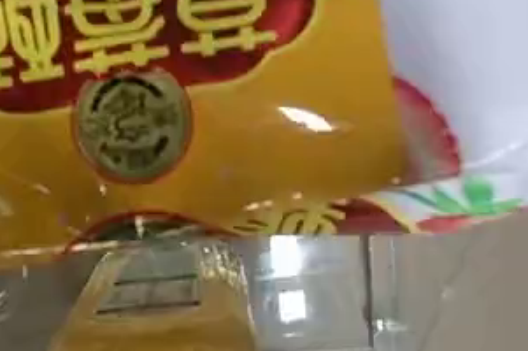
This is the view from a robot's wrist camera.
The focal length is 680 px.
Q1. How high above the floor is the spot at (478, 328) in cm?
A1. 0.0 centimeters

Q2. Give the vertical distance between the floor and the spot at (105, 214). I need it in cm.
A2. 17.6 centimeters

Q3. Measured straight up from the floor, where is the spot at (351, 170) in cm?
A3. 17.4 centimeters

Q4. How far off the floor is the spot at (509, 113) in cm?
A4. 17.5 centimeters

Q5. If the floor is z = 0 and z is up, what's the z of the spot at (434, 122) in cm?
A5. 17.5 centimeters

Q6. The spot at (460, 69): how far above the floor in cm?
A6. 17.4 centimeters

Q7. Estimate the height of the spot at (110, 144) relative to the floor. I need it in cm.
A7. 17.5 centimeters

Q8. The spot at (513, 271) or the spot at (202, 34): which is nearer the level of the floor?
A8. the spot at (513, 271)

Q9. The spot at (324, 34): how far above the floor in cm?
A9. 17.4 centimeters

